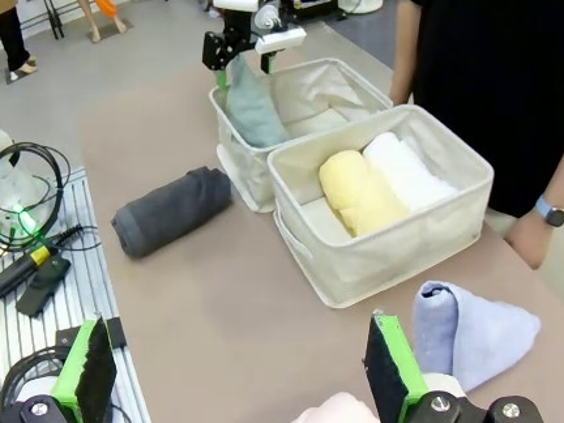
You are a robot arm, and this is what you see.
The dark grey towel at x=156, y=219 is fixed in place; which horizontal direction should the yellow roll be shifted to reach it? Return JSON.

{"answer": "left"}

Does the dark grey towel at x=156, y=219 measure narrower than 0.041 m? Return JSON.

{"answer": false}

